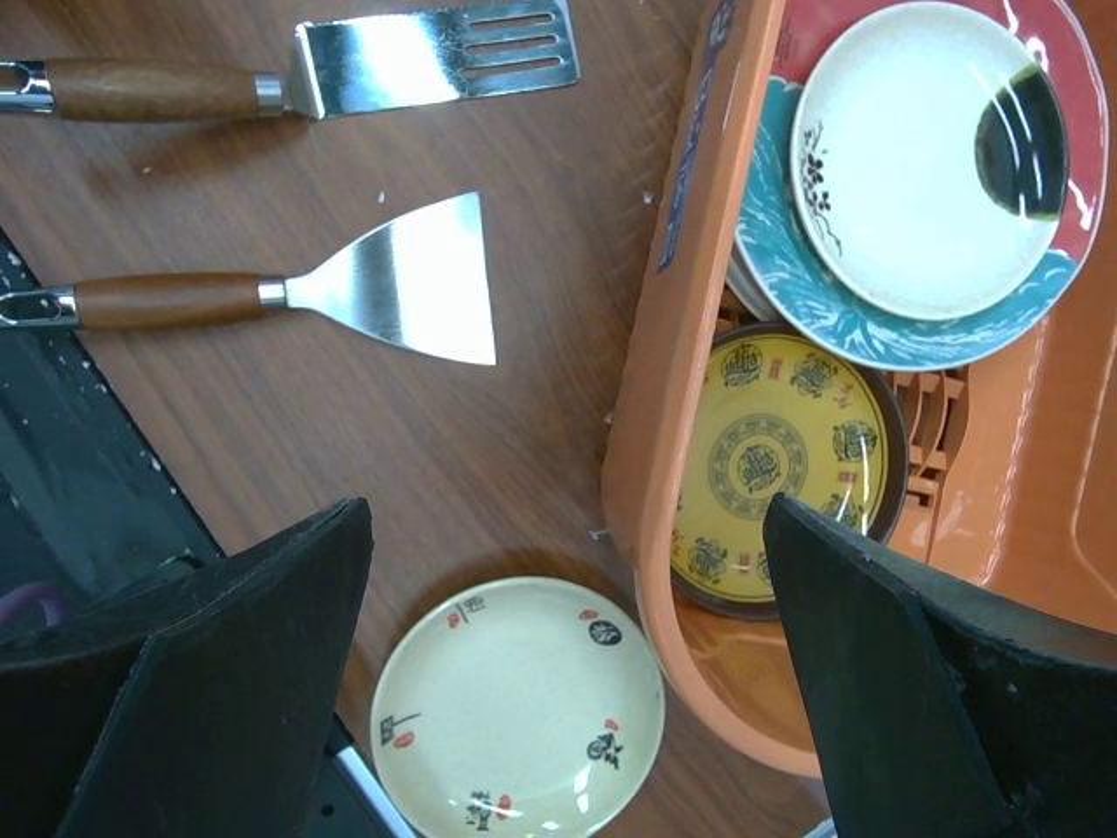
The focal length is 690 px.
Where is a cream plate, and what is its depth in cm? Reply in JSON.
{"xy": [517, 706], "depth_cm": 36.5}
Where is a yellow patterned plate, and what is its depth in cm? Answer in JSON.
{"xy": [800, 423], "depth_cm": 35.7}
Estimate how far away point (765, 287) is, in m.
0.319
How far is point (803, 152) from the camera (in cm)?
32.2
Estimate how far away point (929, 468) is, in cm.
38.6
